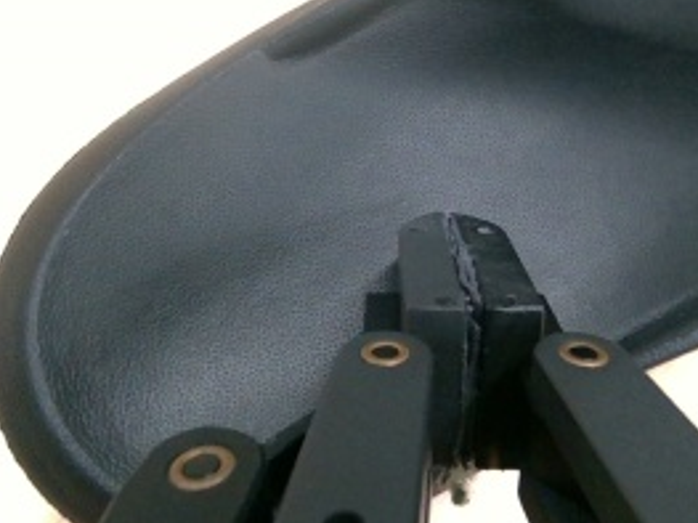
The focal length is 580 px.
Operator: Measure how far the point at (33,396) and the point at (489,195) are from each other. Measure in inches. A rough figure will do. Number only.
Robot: 4
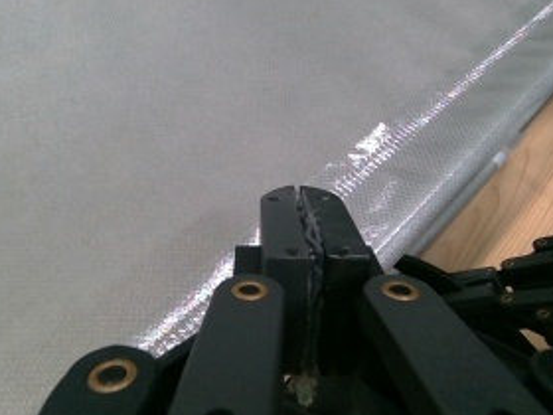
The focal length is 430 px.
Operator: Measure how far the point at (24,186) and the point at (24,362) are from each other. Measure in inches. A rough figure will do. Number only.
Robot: 2
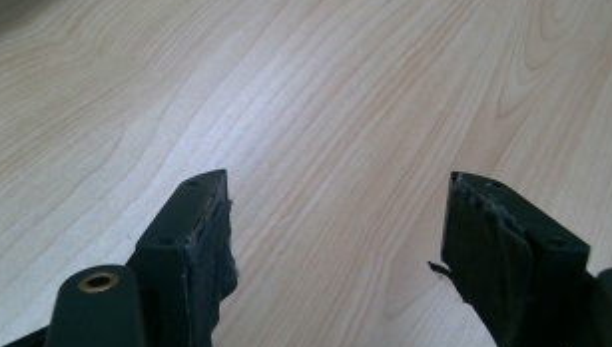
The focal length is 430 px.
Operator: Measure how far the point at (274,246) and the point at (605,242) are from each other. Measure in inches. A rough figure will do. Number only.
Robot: 7
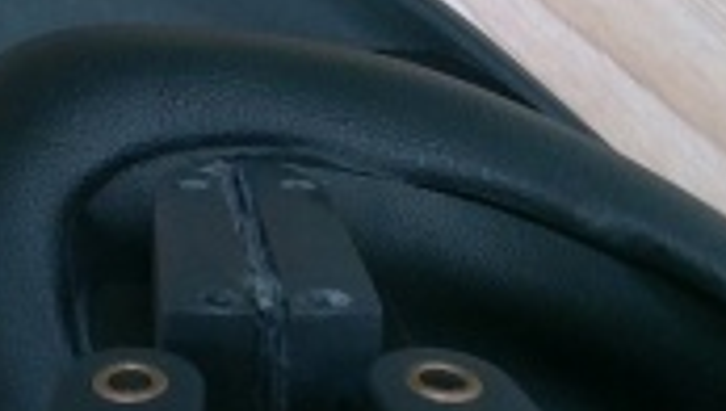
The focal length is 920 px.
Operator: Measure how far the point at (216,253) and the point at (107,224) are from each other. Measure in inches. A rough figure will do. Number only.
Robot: 1
